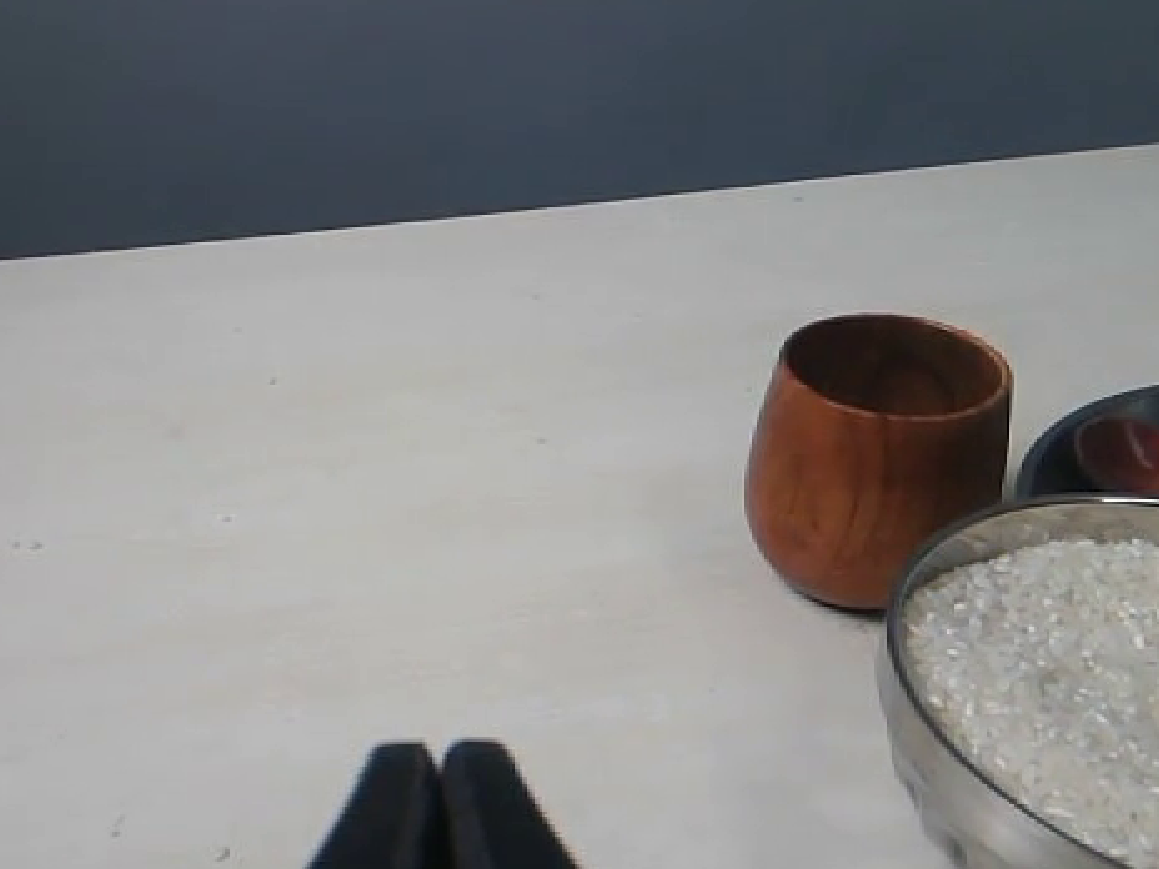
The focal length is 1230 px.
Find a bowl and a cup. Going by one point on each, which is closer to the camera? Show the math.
Bowl: at (1027, 850), depth ≈ 25.0 cm
Cup: at (875, 455), depth ≈ 35.3 cm
Comparison: 25.0 < 35.3
Closer: bowl
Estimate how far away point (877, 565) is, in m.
0.37
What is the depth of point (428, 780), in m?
0.11
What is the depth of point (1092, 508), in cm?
33.4
